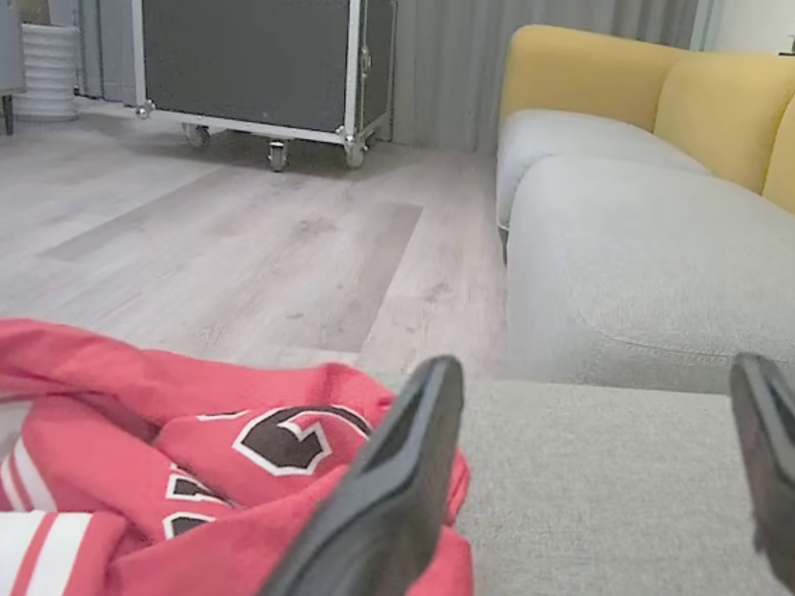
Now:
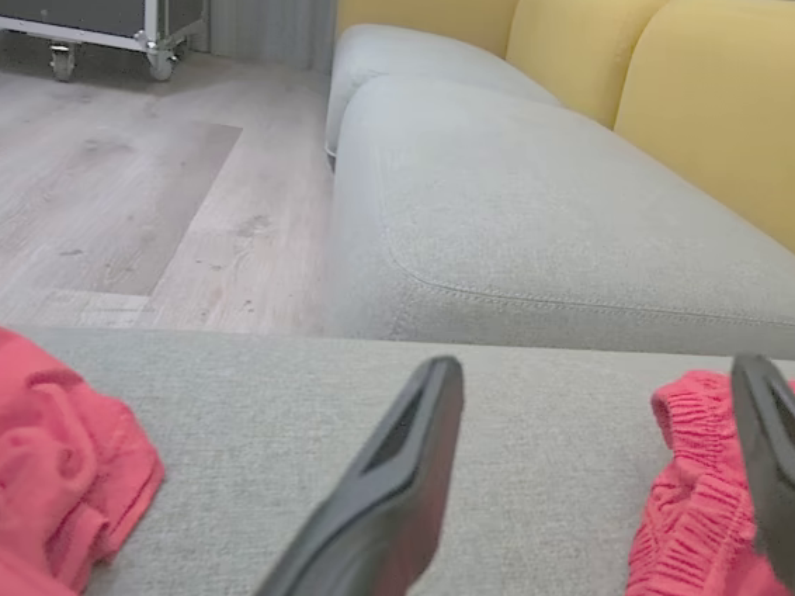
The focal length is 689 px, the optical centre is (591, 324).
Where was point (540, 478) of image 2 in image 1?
[742, 494]
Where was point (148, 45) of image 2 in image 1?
[346, 138]
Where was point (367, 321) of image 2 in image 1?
[560, 372]
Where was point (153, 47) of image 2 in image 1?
[350, 139]
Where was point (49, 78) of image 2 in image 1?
[266, 169]
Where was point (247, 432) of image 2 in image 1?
[516, 448]
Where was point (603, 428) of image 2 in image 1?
hidden
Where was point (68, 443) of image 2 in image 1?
hidden
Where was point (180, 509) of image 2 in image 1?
[484, 498]
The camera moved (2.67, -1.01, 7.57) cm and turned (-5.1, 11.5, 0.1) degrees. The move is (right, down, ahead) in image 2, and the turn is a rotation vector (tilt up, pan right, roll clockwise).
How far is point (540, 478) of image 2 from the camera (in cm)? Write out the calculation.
In image 1: (742, 494)
Lens distortion: small
Without the rotation = (742, 494) rotated by (5.1, -11.5, -0.1) degrees = (600, 427)
Parallax in x = 600 - 540 = 60 px
Pixels from centre = 600 - 591 = 9 px
Depth = (focal length * move right - pixels from centre * move ahead) / parallax = (689 * 2.67 - 9 * 7.57) / 60 = (1839.63 - 68.13) / 60 = 1771.5 / 60 = 29.5 cm
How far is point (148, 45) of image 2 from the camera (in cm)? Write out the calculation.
In image 1: (346, 138)
Lens distortion: too large to triangulate
Depth by eye: about 204.4 cm
